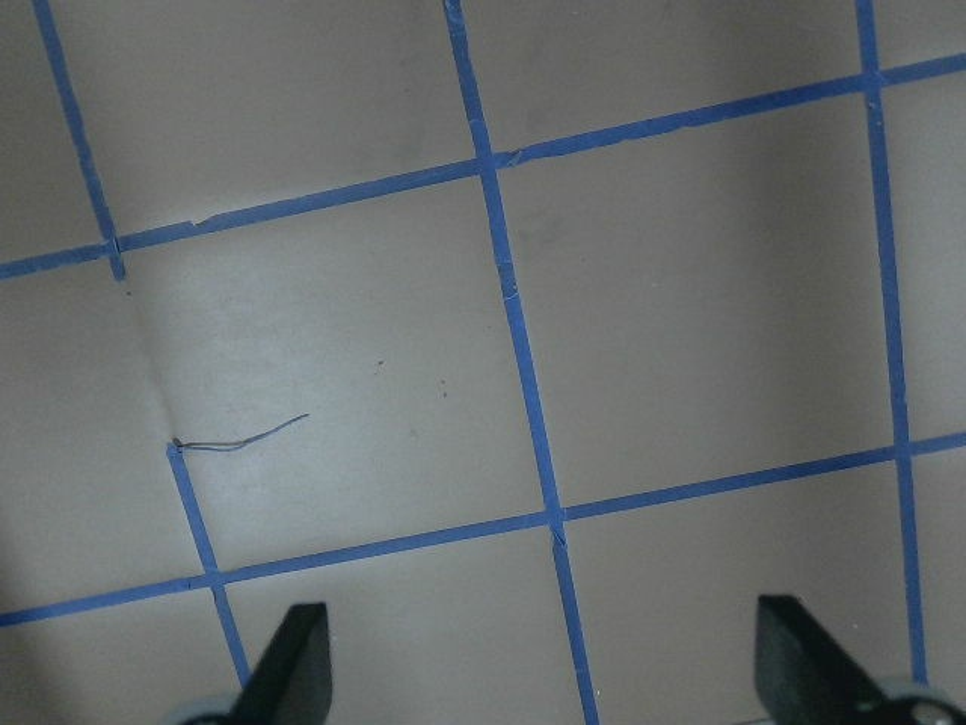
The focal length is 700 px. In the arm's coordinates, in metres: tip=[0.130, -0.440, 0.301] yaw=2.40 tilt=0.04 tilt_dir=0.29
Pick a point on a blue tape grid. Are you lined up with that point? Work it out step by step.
Blue tape grid: pixel (873, 79)
Where the gripper would land: (515, 380)
Offset right in the picture ≈ 0.221 m
Offset up in the picture ≈ 0.182 m
Picture right, in the arm's axes = (cos(yaw), sin(yaw)) = (cos(2.40), sin(2.40)) = (-0.737, 0.675)
Picture up, in the arm's axes = (-sin(yaw), cos(yaw)) = (-0.675, -0.737)
Move = offset right × picture right + offset up × picture up = 0.221 × (-0.737, 0.675) + 0.182 × (-0.675, -0.737) = (-0.286, 0.015) m
Goal = tip + move = (0.130, -0.440) + (-0.286, 0.015) = (-0.156, -0.425) m
Length of the move = √((-0.286)² + 0.015²) = 0.286 m
Lined up (within 0.02 m)? 0.286 ≥ 0.02, so no
